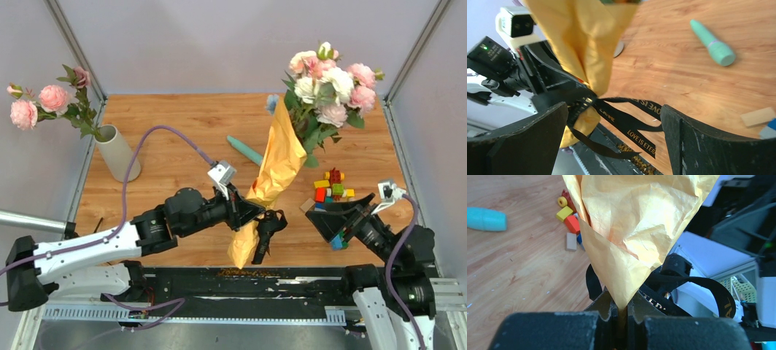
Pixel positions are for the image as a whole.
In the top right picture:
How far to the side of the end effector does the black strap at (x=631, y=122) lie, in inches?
1.0 in to the right.

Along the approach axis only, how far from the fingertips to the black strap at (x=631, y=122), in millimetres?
48 mm ahead.

